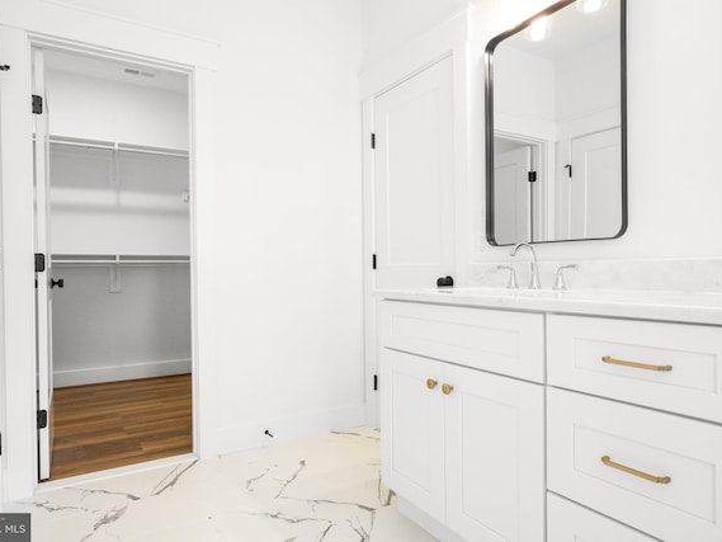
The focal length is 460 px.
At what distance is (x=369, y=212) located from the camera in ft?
9.40

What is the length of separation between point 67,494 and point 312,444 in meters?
1.16

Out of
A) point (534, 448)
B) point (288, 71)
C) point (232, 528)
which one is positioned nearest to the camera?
point (534, 448)

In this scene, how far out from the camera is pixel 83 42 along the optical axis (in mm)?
2119

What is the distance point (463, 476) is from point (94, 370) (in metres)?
3.65

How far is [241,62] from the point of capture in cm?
252

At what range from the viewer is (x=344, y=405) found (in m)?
2.84

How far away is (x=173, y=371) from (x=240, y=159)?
263 cm

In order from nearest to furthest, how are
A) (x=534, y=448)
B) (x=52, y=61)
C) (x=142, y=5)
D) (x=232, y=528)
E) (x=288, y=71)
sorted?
(x=534, y=448) < (x=232, y=528) < (x=142, y=5) < (x=288, y=71) < (x=52, y=61)

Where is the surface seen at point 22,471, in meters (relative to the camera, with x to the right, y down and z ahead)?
(-1.47, 0.87, 1.96)

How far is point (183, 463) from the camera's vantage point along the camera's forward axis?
2.30 metres

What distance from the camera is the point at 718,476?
0.86 metres

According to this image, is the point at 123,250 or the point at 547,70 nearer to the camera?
the point at 547,70

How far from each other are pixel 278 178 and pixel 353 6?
1.25 metres

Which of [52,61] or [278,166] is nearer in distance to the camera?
[278,166]

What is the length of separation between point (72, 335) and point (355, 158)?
2.90 meters

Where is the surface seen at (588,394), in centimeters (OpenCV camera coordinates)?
(53, 29, 109)

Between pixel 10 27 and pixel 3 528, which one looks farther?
pixel 10 27

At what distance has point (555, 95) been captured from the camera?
186cm

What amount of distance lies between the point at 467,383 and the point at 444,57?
166cm

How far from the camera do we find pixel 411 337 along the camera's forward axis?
166cm

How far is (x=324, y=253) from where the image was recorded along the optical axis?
110 inches

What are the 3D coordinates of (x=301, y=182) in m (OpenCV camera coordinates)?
(-0.35, -0.52, 2.71)
